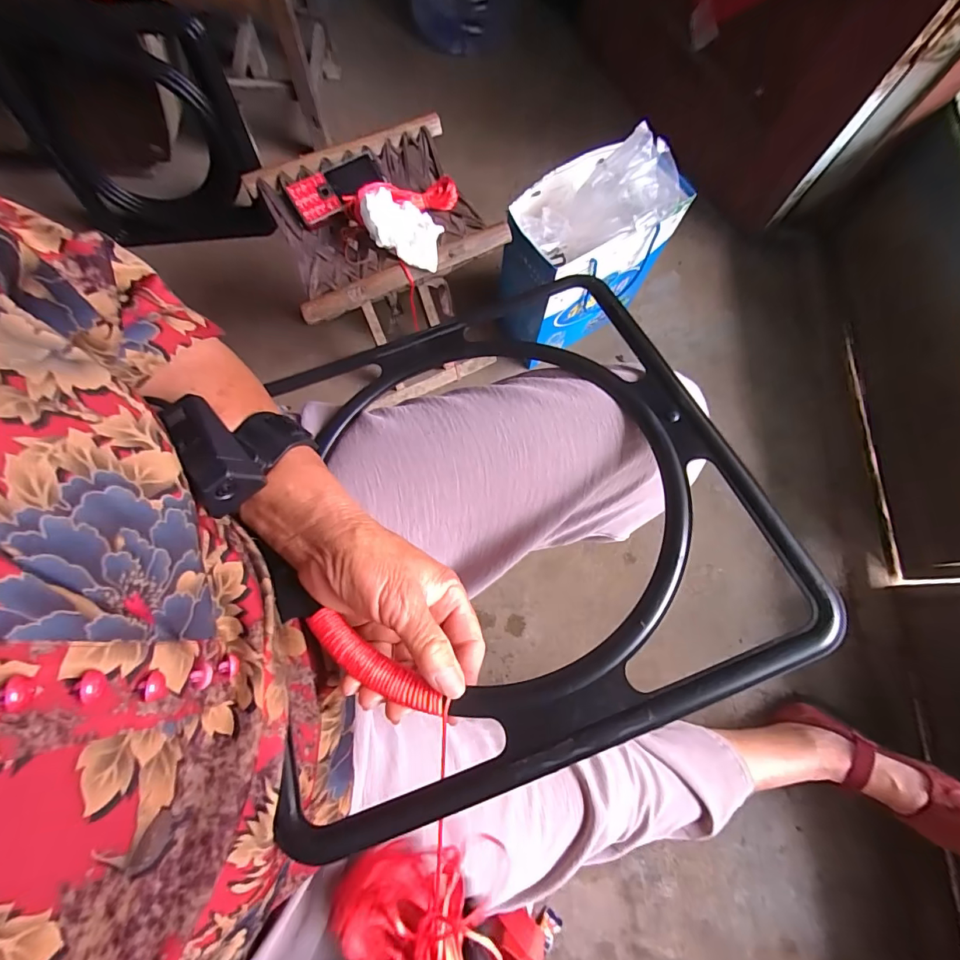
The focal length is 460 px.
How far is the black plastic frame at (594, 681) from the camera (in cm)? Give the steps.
Edge pixels: (275, 829), (843, 600)
True size: about 41.1 cm
Size in the image = sqrt((843 - 275)^2 + (829 - 600)^2) = 612 px
Distance from the camera = focal length * true size / size in the image = 460 * 41.1 / 612 = 30.9 cm
